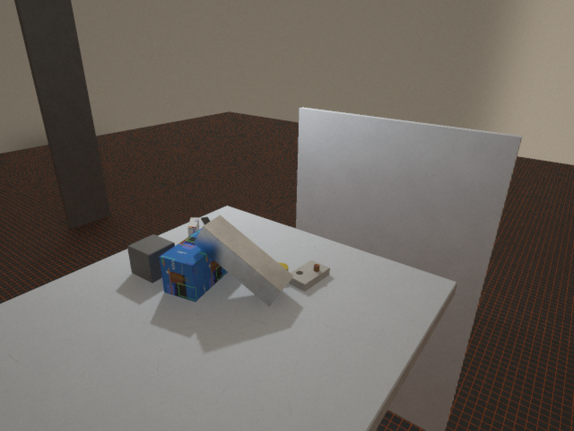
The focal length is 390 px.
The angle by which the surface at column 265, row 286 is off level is 89 degrees.
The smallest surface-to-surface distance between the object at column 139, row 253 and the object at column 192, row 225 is 4 inches.
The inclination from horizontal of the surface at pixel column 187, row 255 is 0 degrees.
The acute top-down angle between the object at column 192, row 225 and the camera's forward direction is 6 degrees.
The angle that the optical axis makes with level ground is 24 degrees.
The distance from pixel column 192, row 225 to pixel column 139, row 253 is 7 inches.
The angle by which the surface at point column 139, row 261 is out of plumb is 0 degrees.
